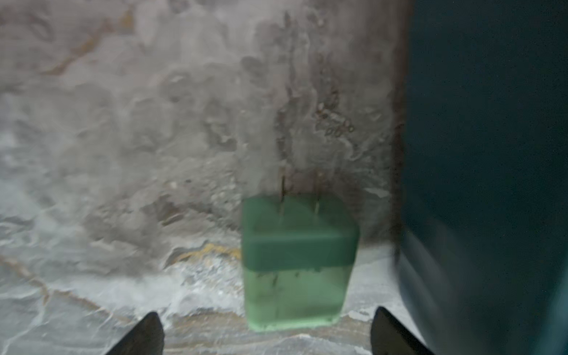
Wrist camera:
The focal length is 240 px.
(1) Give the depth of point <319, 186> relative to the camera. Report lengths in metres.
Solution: 0.102 metres
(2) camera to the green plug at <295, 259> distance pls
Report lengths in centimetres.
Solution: 8.2 centimetres
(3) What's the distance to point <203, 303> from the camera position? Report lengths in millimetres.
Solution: 118 millimetres
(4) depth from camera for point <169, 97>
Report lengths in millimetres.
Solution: 79 millimetres
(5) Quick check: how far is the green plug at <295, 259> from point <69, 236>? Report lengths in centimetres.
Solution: 9.1 centimetres
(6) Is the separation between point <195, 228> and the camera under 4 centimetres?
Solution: no
